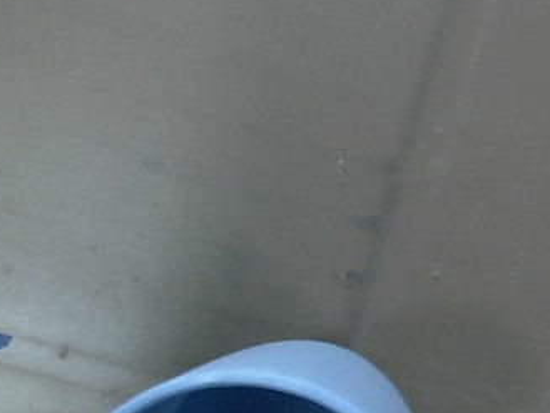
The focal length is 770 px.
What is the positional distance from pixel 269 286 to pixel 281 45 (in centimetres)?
7.7

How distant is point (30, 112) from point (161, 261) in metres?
0.06

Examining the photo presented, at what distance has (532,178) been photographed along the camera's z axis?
0.805 feet

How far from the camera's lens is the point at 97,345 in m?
0.26

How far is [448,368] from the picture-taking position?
245 mm

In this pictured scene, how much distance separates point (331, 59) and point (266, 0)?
28 mm

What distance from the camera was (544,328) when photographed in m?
0.24

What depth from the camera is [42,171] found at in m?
0.26

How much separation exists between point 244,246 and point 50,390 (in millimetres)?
78

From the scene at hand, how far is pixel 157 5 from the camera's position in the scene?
0.26m

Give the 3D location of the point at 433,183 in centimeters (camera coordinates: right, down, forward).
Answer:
(5.1, -0.8, 24.9)

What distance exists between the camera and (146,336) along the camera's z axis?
25.5 cm

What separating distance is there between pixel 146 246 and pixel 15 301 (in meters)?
0.04

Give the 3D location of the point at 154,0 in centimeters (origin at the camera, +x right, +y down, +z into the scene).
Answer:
(-3.7, -6.5, 26.1)

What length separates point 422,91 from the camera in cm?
25.1

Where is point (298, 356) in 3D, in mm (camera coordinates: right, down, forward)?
(6, 38, 195)

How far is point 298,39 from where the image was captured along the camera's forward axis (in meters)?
0.26

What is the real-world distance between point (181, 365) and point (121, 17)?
0.11 meters
